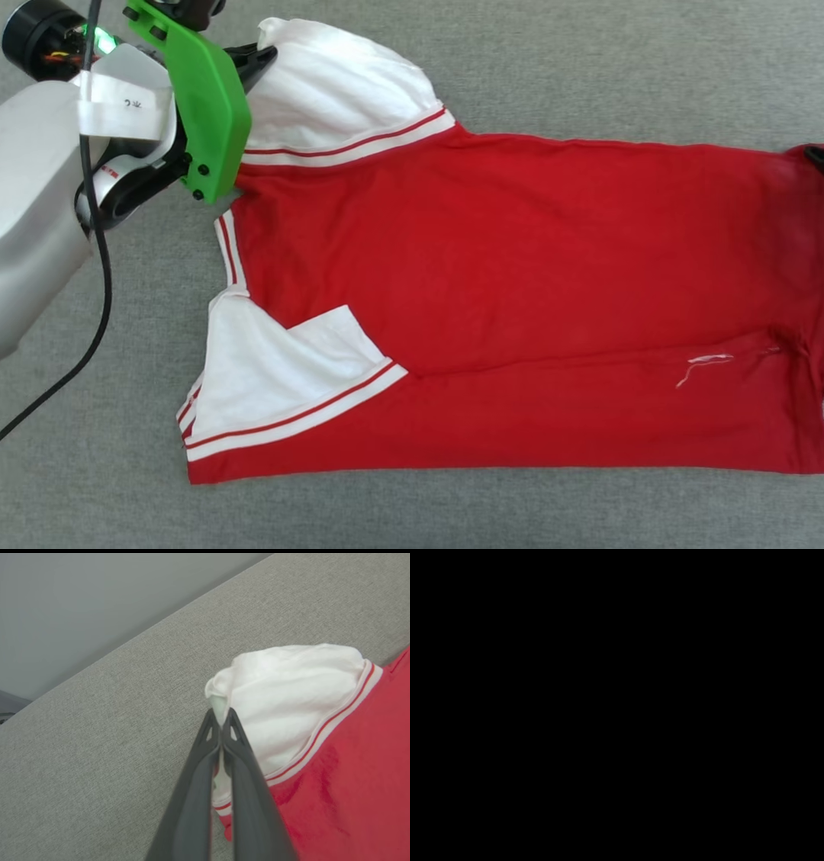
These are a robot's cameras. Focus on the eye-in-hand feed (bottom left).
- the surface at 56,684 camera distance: 50.3 cm
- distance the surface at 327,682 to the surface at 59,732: 25.5 cm
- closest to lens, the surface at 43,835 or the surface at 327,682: The surface at 327,682
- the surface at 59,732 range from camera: 22.1 cm
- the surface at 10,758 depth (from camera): 22.4 cm
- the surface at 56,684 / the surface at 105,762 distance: 41.6 cm
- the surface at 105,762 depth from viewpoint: 19.9 cm
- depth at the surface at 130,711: 21.3 cm
